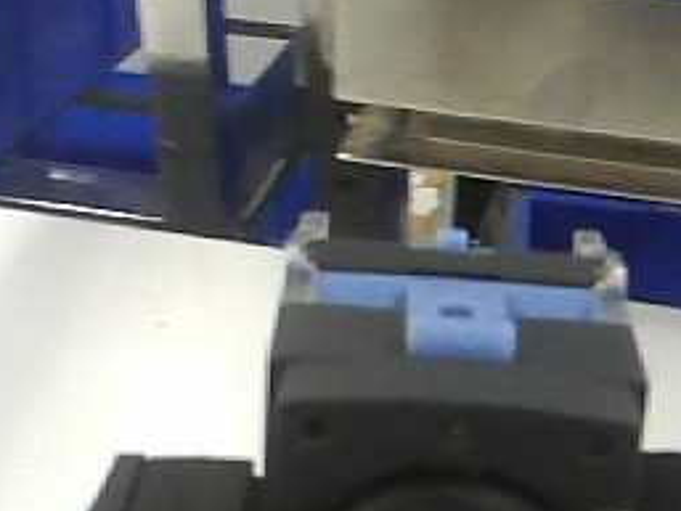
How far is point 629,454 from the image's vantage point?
10.3 centimetres

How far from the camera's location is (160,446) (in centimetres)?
58.0

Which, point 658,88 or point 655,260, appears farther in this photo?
point 655,260

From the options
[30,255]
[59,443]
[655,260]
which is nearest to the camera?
[59,443]

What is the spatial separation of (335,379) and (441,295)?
0.73 inches

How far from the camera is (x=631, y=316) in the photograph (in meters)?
0.65

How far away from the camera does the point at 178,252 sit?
0.69m

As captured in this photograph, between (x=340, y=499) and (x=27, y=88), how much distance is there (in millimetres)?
806

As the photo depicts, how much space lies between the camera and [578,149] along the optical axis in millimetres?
613

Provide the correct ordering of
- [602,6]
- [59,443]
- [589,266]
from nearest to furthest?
[589,266], [602,6], [59,443]

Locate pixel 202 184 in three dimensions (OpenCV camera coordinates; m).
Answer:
(-0.083, -0.043, 0.796)

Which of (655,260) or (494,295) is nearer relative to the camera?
(494,295)

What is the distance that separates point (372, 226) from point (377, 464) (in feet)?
2.19

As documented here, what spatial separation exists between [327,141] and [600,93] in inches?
9.15

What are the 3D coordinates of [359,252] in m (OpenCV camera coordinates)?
(0.002, 0.000, 0.130)

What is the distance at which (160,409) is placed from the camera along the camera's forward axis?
1.999ft

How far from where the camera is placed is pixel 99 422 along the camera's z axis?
0.60 m

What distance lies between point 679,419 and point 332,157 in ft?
0.91

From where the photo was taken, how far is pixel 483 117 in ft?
1.95

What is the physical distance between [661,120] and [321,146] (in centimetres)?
25.1

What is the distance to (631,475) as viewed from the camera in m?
0.10

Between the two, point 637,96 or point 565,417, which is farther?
point 637,96

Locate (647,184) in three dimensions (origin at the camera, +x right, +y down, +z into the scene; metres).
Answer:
(0.143, -0.033, 0.604)
